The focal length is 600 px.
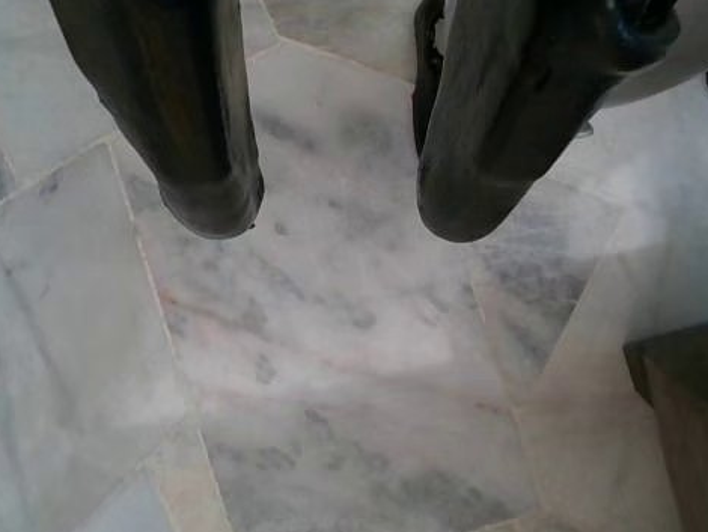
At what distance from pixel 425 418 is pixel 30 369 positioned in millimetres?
427

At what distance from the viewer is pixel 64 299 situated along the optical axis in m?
0.632

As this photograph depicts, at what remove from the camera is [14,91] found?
0.626 metres

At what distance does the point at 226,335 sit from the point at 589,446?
0.396m

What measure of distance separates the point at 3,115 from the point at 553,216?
0.599 m

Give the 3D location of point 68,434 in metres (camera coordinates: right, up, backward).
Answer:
(-0.306, -0.181, -0.634)

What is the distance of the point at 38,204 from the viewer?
0.630 metres

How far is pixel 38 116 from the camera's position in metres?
0.627

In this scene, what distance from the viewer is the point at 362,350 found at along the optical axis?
629 millimetres

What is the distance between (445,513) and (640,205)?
37.9 centimetres

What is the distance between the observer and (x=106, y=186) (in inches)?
24.74

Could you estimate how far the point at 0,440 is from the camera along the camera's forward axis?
2.085 ft

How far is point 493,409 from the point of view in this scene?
24.82 inches

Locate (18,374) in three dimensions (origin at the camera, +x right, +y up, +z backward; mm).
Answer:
(-363, -118, -635)

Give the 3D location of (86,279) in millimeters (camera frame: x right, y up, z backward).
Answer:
(-287, -14, -631)

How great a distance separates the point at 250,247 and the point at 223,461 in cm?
22.8

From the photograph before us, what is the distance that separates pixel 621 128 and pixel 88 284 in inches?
23.09

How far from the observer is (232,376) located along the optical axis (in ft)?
2.068
